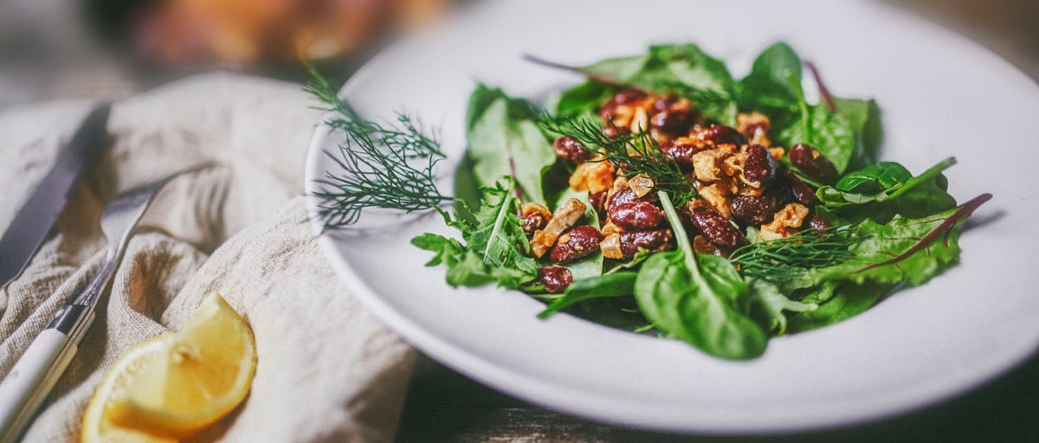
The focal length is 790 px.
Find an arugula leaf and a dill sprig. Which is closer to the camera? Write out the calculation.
Arugula leaf: at (902, 248), depth ≈ 23.0 cm
Dill sprig: at (373, 162), depth ≈ 27.1 cm
Compare the depths: 23.0 < 27.1
Closer: arugula leaf
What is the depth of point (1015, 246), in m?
0.221
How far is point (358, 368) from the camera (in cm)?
21.1
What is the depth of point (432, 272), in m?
0.227
